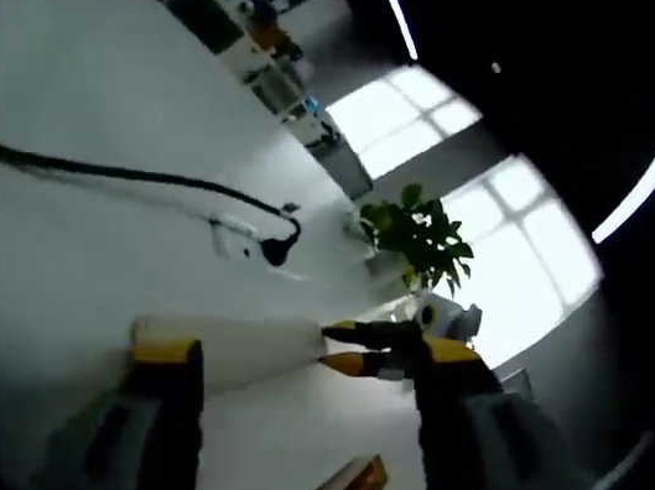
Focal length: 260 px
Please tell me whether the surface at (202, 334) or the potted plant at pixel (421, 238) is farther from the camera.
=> the potted plant at pixel (421, 238)
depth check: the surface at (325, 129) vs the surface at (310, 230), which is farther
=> the surface at (325, 129)
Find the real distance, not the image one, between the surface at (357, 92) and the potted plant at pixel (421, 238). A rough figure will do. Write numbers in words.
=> three hundred sixty-seven centimetres
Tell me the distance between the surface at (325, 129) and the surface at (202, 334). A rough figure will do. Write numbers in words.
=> three hundred twenty-one centimetres
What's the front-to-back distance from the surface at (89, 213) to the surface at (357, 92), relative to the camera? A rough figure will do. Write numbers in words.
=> three hundred forty-nine centimetres
